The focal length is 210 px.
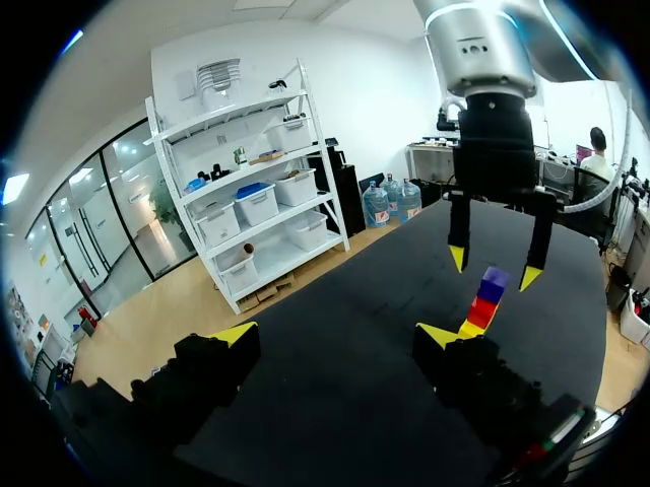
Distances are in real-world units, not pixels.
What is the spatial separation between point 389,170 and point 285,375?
2689mm

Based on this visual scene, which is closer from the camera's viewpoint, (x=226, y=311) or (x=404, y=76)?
(x=226, y=311)

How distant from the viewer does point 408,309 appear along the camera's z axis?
37.4cm

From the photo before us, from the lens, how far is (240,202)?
130.4 cm

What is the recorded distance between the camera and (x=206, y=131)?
1313 millimetres

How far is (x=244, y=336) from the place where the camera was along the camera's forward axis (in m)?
0.09

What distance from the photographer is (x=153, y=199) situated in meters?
1.98

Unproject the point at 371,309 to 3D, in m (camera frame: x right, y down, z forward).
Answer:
(0.070, 0.120, 0.398)

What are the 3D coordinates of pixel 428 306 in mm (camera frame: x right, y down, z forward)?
(176, 111, 367)

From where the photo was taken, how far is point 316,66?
1624 mm

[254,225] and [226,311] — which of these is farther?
[226,311]

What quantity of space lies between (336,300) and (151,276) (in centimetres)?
316.7

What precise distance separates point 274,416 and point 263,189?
4.491 ft

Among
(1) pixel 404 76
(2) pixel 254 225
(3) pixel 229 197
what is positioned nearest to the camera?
(2) pixel 254 225

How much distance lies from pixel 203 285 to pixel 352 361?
7.154 feet

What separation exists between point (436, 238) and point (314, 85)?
2.06m

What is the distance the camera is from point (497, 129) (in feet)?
0.39

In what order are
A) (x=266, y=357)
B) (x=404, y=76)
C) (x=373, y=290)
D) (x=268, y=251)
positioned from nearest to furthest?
(x=266, y=357) → (x=373, y=290) → (x=268, y=251) → (x=404, y=76)

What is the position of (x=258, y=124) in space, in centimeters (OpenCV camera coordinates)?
(-66.1, -106.9, 153.8)

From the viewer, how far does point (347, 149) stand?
218.8 centimetres

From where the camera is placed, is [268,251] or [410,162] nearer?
[268,251]

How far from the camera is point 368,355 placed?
1.025ft

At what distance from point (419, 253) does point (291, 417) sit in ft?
1.51
